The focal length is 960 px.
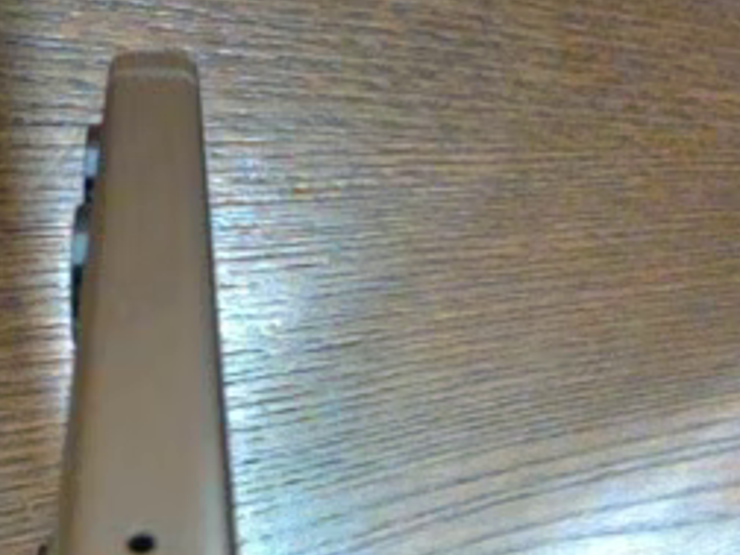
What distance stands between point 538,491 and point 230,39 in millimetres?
123

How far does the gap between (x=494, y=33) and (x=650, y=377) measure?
9.3 centimetres

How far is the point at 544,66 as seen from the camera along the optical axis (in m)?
0.145

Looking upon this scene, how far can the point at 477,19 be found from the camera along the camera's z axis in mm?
133

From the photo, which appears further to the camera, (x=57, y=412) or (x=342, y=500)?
(x=342, y=500)

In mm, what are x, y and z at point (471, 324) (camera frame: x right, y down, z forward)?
(15, 7, 163)

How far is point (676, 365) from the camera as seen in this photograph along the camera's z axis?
0.207m

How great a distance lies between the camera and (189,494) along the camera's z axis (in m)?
0.063

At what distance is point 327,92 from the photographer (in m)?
0.123

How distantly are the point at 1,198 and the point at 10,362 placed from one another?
22 mm

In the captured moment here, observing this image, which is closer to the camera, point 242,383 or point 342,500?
point 242,383

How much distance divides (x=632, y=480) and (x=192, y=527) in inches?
6.79

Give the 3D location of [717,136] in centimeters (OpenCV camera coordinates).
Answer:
(5.7, -2.4, 17.8)

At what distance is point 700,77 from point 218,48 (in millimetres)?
90

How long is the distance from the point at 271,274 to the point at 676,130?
0.078 metres

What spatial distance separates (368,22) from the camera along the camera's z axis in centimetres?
12.2

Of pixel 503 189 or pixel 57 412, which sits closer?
pixel 57 412

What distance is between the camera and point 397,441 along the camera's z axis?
0.542 feet

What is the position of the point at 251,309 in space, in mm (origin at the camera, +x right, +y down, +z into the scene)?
(-17, 4, 132)

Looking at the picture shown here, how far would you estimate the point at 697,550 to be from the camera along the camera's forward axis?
10.10 inches

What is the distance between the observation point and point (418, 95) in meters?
0.132
